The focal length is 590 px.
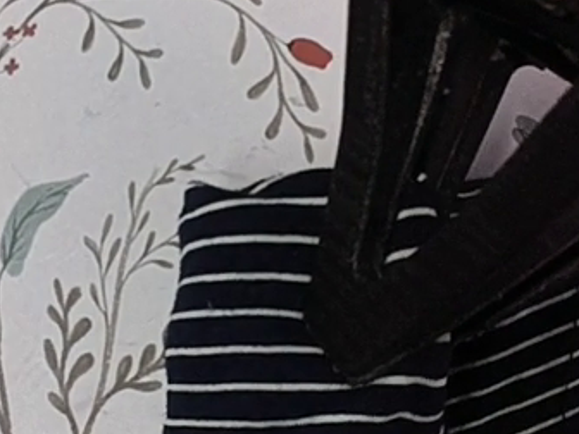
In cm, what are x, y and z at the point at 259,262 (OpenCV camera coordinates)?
(-0.5, 0.8, 10.0)

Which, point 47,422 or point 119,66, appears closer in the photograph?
point 47,422

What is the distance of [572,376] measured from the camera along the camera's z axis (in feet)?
0.358

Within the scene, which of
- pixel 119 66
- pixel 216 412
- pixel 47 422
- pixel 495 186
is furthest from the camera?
pixel 119 66

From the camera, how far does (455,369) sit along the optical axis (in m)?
0.109

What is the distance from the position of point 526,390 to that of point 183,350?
6.8 centimetres

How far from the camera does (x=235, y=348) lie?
0.308ft

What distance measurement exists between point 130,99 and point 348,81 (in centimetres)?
6.7

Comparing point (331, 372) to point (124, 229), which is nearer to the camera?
point (331, 372)

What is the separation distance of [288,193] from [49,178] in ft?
0.196

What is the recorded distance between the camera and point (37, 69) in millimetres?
134

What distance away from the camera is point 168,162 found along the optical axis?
0.133 metres

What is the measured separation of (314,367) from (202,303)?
2.2cm

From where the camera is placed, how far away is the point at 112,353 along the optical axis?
121 millimetres

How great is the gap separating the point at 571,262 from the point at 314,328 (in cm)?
4.2

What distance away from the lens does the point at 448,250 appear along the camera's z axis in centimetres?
7.5

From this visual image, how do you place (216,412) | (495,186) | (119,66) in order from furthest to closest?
1. (119,66)
2. (216,412)
3. (495,186)

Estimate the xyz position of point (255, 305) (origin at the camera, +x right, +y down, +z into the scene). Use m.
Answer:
(-0.006, 0.015, 0.097)

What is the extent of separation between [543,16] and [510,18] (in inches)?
0.44

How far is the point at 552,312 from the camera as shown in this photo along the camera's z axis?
111 millimetres

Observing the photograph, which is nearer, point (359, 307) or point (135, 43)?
point (359, 307)

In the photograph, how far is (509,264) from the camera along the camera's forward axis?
0.069m

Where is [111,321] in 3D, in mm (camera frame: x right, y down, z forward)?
(-39, 23, 123)
